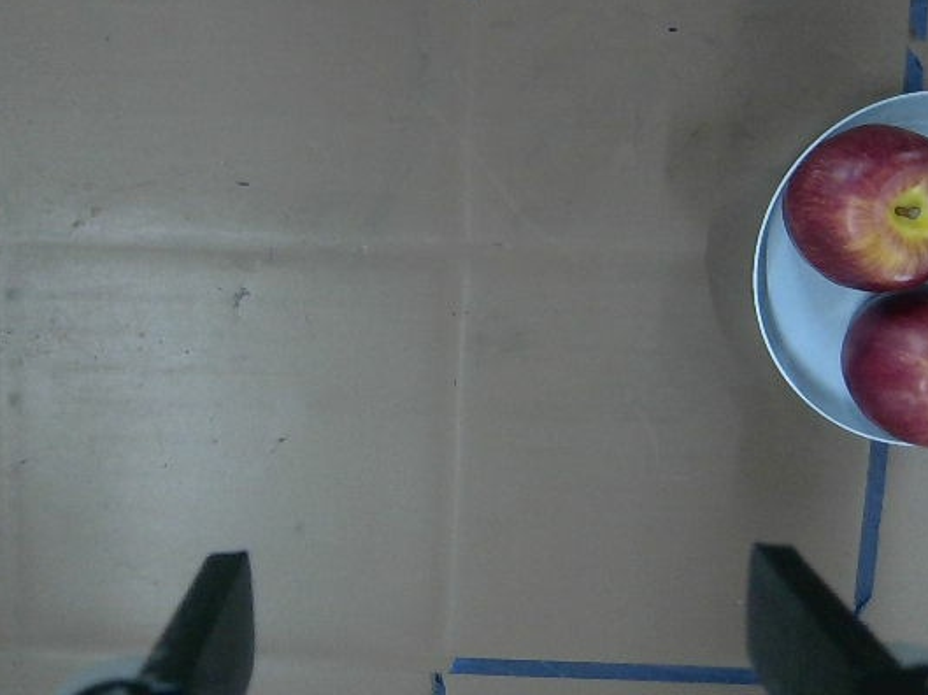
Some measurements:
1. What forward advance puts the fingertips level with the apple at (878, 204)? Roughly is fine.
20 centimetres more.
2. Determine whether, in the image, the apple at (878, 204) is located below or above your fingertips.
The apple at (878, 204) appears above the fingertips in the image.
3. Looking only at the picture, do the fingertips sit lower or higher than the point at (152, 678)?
In the picture, the fingertips appear higher than the point at (152, 678).
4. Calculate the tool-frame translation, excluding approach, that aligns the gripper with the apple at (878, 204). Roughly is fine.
You'd move 18 centimetres to the right and 7 centimetres up.
